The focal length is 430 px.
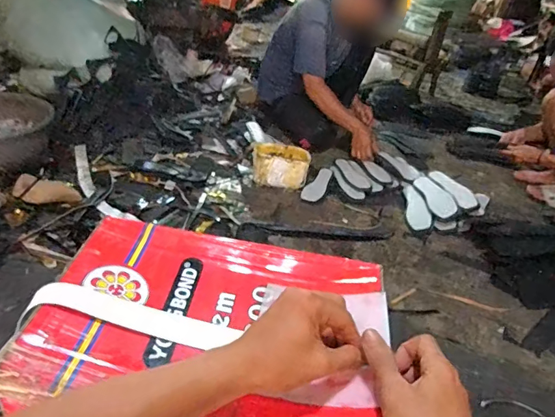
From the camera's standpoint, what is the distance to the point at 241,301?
0.49 metres

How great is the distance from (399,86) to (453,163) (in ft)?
2.93

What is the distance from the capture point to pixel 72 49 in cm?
173.6

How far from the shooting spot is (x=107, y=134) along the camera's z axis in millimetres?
1657

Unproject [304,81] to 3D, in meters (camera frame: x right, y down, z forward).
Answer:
(0.114, -0.529, 1.803)

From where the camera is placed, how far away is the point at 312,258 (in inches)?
21.18

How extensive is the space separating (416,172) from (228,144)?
29.58 inches

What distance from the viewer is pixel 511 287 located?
1293 mm

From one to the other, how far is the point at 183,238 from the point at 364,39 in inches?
65.89

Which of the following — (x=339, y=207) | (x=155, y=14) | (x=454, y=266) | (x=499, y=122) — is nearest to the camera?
(x=454, y=266)

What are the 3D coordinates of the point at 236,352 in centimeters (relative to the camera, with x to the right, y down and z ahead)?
(-3.4, 11.9, 36.0)

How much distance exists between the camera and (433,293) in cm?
121.4

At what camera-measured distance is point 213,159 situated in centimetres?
164.7

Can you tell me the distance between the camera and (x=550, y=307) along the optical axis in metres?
1.24

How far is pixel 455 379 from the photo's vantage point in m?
0.36

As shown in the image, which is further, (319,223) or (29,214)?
(319,223)

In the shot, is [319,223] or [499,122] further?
[499,122]

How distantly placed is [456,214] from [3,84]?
200.6 centimetres

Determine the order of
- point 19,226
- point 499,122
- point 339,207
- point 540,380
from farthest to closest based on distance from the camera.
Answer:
point 499,122 → point 339,207 → point 19,226 → point 540,380

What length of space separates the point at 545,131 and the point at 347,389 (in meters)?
1.75

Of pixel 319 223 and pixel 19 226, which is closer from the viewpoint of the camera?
pixel 19 226

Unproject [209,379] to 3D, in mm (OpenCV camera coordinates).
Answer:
(-53, 133, 339)

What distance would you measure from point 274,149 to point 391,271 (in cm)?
61.0
